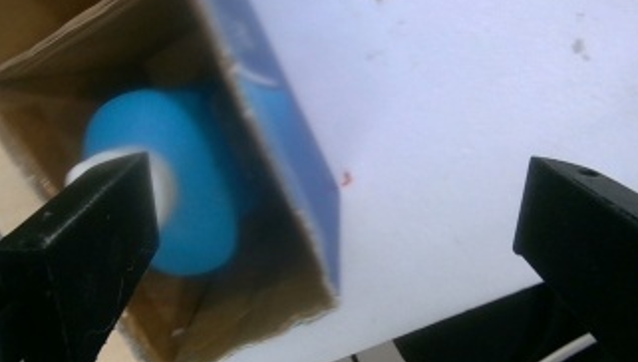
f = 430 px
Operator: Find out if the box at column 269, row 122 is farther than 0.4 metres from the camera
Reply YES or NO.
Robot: NO
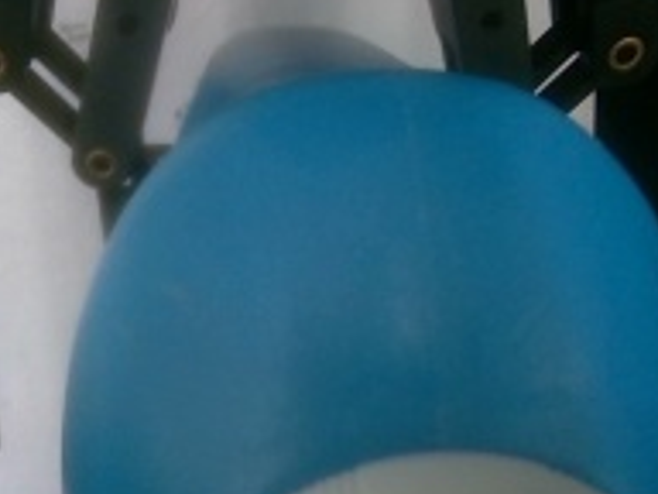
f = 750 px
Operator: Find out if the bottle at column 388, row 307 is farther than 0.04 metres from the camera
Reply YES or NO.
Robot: YES
